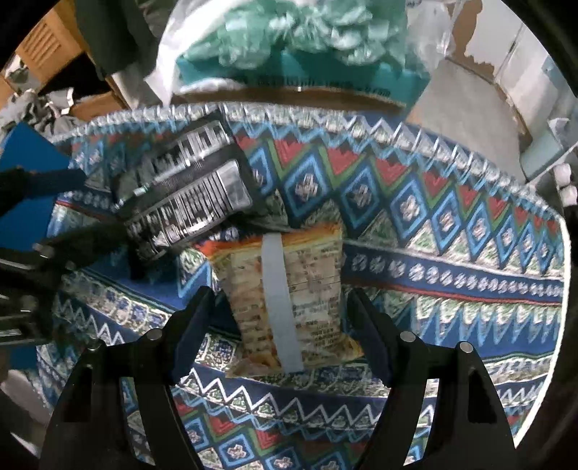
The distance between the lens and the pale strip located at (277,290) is 93 millimeters.
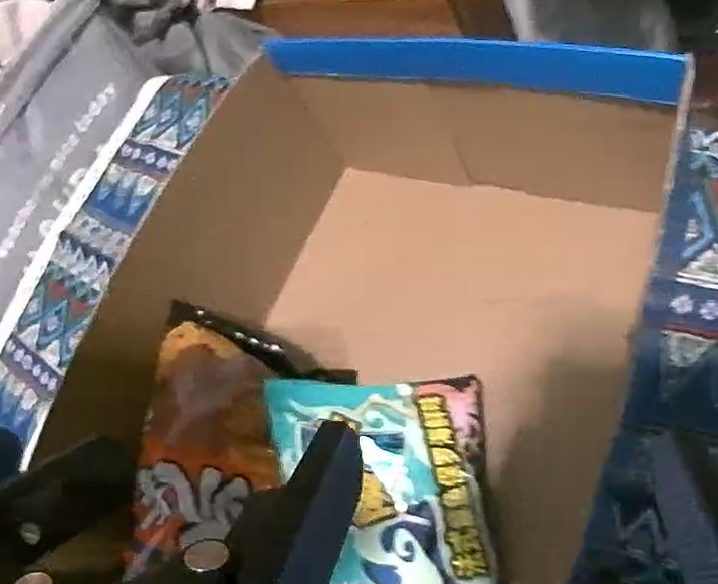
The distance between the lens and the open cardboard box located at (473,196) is 347 millimeters.
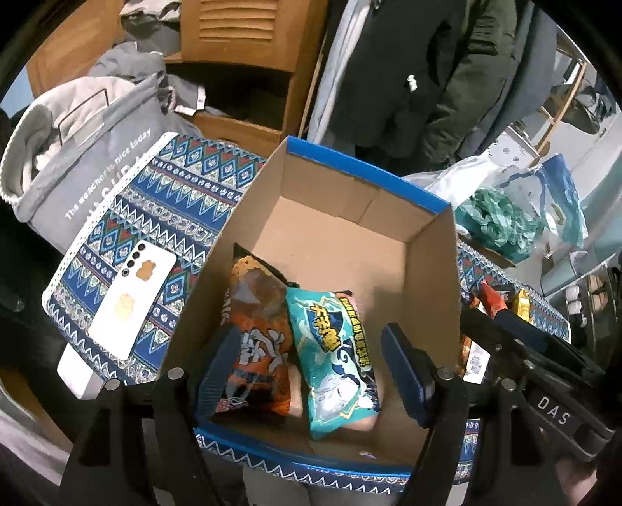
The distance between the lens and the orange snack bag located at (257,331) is 191 millimeters.
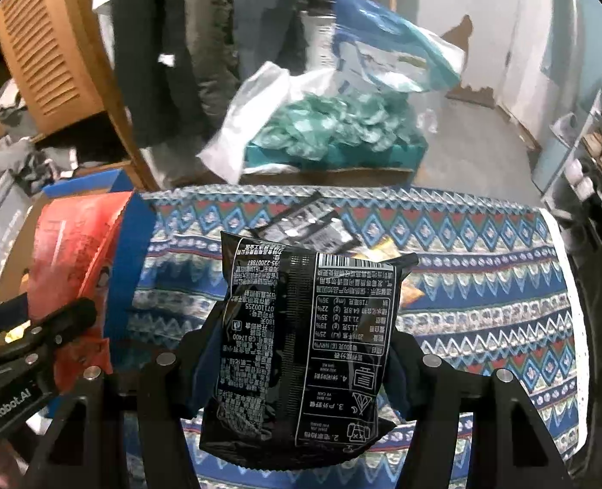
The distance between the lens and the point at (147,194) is 384 millimeters.
